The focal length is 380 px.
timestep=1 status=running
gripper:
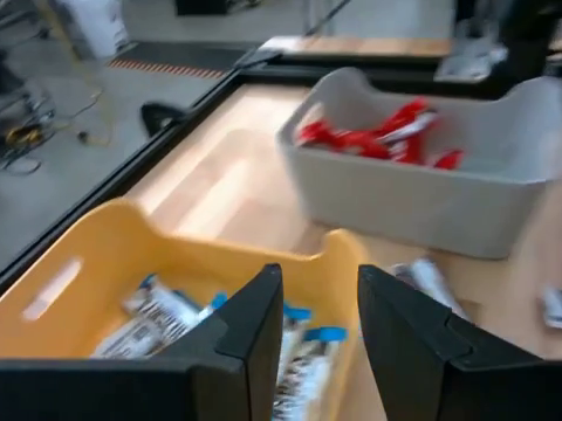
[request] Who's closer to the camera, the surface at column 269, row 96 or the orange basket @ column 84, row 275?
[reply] The orange basket @ column 84, row 275.
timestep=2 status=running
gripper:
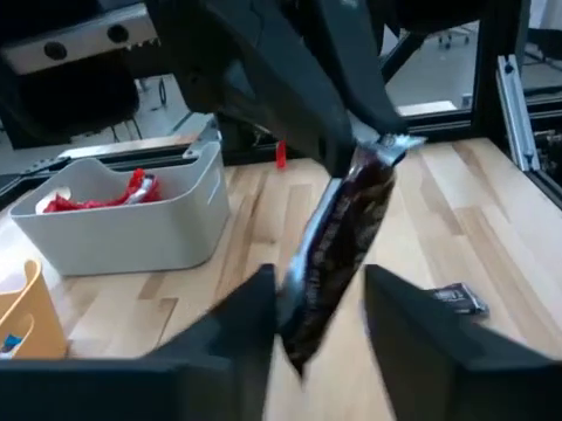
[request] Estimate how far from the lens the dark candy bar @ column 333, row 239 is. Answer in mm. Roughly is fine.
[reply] About 82 mm.
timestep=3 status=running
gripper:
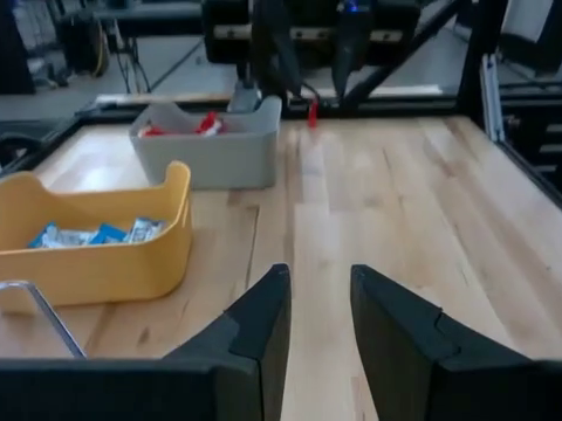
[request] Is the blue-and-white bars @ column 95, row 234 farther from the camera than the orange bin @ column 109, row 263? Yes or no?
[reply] Yes.
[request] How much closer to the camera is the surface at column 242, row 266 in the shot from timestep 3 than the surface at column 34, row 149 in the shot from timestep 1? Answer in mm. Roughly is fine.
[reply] 1976 mm.
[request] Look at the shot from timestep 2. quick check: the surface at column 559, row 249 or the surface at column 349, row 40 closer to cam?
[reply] The surface at column 349, row 40.
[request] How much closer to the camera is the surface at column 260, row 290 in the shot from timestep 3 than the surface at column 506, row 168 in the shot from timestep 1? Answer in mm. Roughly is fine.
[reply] 244 mm.
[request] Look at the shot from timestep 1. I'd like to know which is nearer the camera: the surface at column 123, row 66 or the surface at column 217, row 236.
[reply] The surface at column 217, row 236.
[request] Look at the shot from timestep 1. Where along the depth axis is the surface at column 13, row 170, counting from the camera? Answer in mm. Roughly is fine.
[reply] About 2222 mm.
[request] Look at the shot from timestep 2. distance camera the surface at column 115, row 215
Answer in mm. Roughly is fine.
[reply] About 341 mm.
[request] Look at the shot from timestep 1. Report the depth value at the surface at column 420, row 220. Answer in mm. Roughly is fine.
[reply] About 276 mm.
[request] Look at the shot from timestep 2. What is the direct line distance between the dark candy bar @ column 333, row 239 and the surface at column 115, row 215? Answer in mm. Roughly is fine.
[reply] About 305 mm.
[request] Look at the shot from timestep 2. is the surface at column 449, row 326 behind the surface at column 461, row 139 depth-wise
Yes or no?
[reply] No.
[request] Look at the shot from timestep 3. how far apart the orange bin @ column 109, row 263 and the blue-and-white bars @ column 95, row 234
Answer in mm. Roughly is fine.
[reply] About 106 mm.
